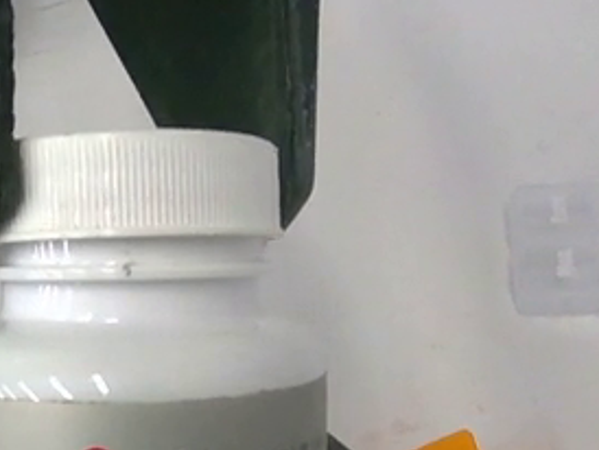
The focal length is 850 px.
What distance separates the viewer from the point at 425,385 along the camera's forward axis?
385 millimetres

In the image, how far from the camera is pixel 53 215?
94mm

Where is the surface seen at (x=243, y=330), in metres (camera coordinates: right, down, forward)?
(-0.007, 0.012, 0.100)

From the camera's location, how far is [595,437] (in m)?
0.364

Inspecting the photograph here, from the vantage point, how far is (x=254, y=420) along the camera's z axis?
0.095 m

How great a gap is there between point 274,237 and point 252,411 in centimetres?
2.4

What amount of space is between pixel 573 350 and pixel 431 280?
69 millimetres

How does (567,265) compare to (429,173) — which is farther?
(429,173)

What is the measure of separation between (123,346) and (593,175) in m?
0.382

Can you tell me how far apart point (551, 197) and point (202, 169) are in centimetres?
33.4

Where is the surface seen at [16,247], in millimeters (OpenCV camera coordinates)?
(-33, 3, 97)

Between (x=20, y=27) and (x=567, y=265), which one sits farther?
(x=20, y=27)

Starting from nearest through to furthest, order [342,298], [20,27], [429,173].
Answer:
[342,298] < [429,173] < [20,27]

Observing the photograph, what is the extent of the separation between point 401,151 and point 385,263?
2.67 inches

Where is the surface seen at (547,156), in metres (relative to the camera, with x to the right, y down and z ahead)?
(0.118, -0.032, 0.449)

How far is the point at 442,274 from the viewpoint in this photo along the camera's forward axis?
41.7 cm

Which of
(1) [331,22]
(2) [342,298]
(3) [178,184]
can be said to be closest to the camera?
(3) [178,184]

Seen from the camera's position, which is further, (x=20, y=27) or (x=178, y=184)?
(x=20, y=27)

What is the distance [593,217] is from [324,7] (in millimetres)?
210

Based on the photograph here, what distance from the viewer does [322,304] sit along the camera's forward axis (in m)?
0.415

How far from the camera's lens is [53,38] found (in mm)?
554

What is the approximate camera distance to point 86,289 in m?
0.095

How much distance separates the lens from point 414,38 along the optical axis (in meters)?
0.508
